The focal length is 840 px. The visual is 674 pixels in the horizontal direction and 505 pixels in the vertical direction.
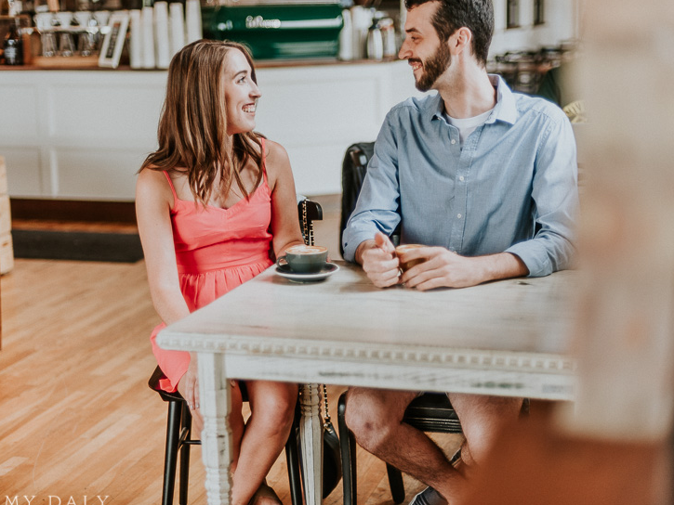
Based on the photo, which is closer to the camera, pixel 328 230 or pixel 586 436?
pixel 586 436

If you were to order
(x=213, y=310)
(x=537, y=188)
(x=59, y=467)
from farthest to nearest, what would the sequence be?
(x=59, y=467), (x=537, y=188), (x=213, y=310)

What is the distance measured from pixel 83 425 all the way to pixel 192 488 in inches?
21.5

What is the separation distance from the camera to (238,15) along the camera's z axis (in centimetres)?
587

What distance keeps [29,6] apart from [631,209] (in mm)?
6813

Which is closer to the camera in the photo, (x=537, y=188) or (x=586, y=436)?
(x=586, y=436)

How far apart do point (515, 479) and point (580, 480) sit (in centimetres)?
5

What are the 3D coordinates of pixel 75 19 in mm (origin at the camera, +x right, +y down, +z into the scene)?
(-1898, -1699, 6134)

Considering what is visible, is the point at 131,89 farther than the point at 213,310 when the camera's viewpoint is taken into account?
Yes

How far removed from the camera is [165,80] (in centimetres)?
538

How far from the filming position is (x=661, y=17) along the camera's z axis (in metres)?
0.38

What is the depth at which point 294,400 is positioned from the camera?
176 cm

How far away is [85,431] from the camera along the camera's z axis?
8.34 feet

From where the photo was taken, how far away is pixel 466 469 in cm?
173

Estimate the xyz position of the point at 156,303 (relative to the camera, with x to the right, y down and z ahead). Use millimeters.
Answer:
(-388, 109, 1816)

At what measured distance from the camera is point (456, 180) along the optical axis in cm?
186

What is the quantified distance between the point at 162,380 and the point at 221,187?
46 centimetres

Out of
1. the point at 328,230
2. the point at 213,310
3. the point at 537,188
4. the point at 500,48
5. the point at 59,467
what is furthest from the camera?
the point at 500,48

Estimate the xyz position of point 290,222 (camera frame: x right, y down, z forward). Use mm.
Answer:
(-113, -73, 2046)

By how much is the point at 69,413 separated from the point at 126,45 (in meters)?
3.66

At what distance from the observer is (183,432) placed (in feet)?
6.54

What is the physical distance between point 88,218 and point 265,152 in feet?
13.5

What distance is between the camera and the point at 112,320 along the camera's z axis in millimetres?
3642
